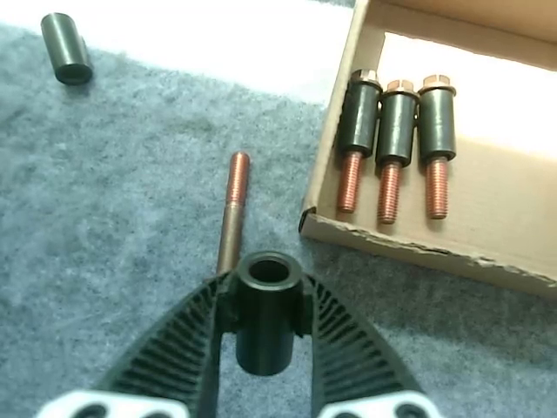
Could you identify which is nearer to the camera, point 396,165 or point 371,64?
point 396,165

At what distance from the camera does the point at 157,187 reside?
0.20 m

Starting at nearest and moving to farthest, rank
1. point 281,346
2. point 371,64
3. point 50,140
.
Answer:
point 281,346, point 50,140, point 371,64

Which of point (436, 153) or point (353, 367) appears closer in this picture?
point (353, 367)

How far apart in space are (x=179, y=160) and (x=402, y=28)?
5.96 inches

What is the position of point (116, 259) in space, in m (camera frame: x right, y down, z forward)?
(-0.083, 0.024, 0.189)

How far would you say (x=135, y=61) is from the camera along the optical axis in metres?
0.22

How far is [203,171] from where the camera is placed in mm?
204

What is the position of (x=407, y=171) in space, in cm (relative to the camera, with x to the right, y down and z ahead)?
(6.4, -2.0, 21.0)

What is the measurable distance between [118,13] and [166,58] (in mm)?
41

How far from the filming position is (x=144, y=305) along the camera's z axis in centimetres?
18.4

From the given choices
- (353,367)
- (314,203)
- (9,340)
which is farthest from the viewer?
(9,340)

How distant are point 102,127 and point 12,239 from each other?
69 millimetres

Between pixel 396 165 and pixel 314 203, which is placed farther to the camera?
pixel 396 165

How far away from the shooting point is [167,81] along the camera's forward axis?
0.710ft

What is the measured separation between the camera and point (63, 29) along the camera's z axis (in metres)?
0.20

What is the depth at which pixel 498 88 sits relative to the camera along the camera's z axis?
225mm

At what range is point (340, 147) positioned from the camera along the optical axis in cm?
20.0

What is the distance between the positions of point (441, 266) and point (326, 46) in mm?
138

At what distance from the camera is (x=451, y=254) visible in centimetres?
15.2

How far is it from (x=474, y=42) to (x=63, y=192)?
0.24 metres

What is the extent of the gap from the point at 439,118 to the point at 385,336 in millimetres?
112

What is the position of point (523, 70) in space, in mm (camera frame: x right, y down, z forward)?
(137, -80, 229)
